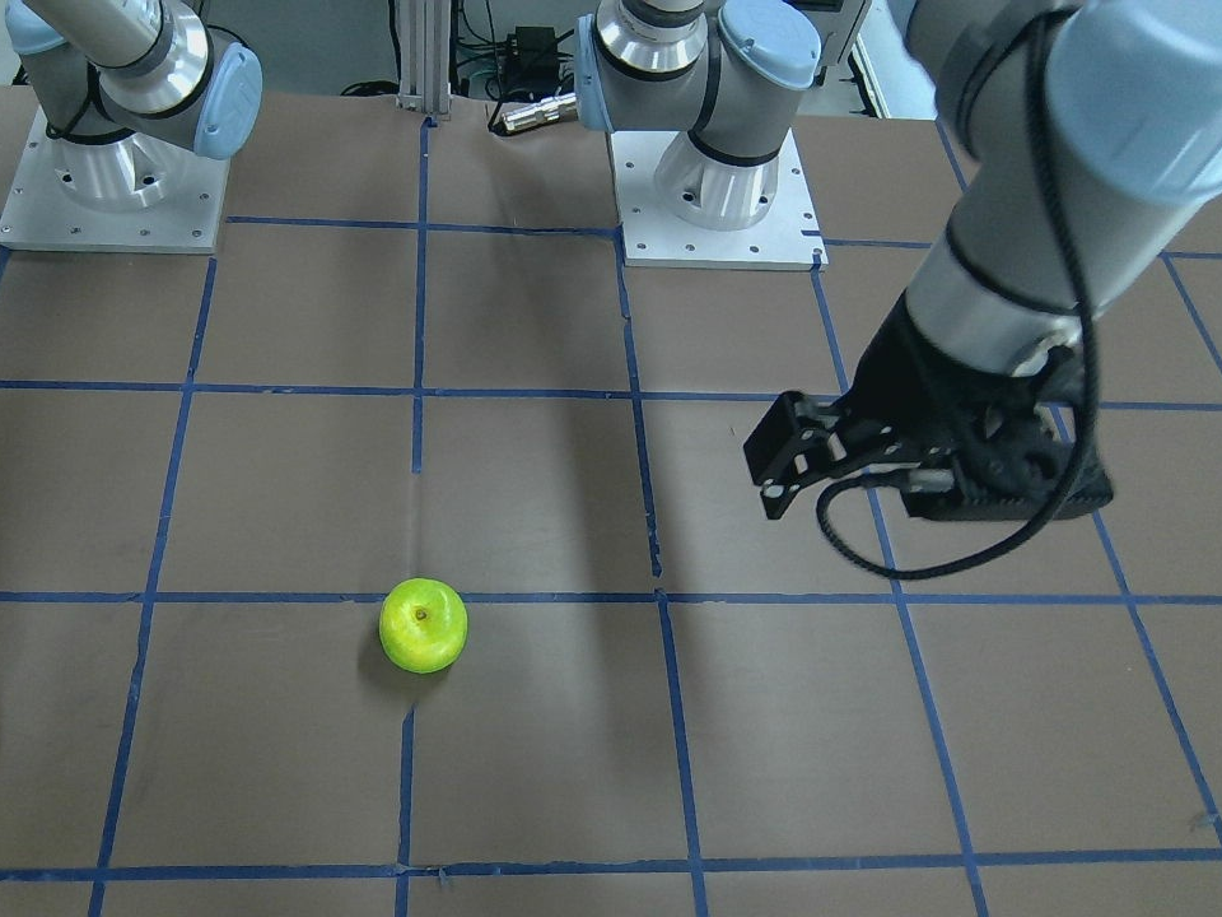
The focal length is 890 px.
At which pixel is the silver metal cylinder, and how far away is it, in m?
(546, 110), 1.179 m
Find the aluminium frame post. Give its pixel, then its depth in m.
(424, 26), 1.088 m
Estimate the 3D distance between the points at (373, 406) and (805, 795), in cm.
56.3
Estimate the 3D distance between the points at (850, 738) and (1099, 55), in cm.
64.8
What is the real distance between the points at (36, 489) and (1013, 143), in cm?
87.1
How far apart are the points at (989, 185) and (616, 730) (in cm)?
57.3
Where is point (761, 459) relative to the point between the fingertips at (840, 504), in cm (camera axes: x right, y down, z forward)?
-6.6, -2.9, -5.1
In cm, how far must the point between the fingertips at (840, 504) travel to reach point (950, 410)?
15.0
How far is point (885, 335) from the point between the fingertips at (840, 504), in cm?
15.7
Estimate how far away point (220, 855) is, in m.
0.734
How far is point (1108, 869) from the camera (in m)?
0.761
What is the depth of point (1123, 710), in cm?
83.0
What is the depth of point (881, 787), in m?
0.785
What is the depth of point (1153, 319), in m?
1.080
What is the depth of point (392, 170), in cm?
114.2
